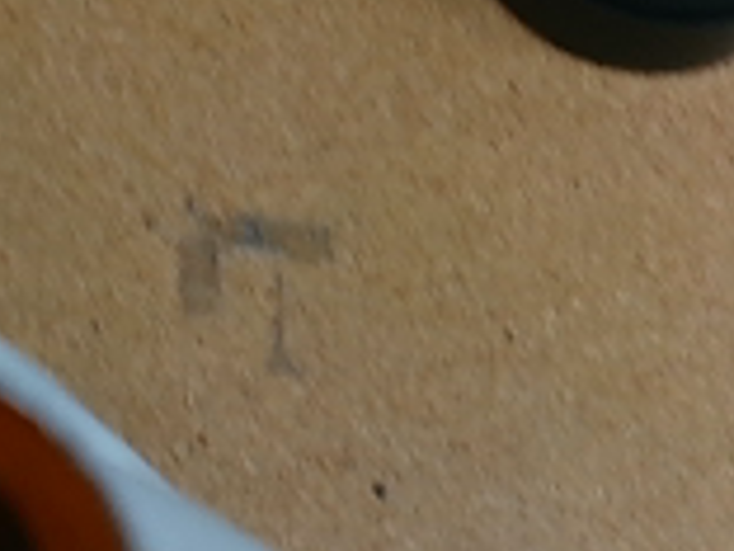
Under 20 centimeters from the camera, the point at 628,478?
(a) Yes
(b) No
(b)
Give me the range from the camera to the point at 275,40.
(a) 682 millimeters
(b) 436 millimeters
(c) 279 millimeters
(b)
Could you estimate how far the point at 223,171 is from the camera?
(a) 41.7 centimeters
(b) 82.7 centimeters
(a)
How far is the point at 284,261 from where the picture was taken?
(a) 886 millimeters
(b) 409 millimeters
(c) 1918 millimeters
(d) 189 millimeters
(b)
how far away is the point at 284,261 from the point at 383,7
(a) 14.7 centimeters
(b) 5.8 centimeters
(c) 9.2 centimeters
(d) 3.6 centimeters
(c)
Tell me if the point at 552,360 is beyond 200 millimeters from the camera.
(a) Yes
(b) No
(a)
